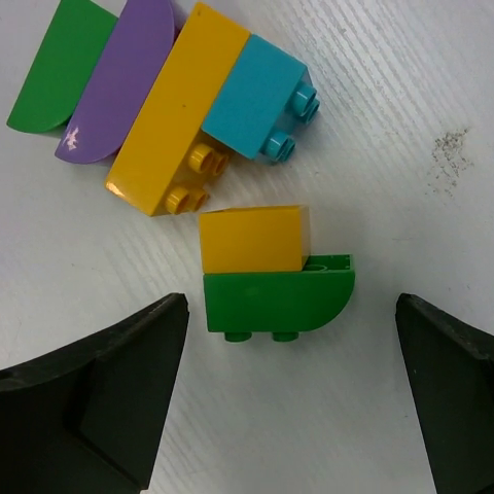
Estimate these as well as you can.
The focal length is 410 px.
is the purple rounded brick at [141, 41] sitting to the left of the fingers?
Yep.
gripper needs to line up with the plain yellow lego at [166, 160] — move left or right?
Left.
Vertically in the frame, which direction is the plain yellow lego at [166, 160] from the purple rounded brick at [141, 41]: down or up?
Down.
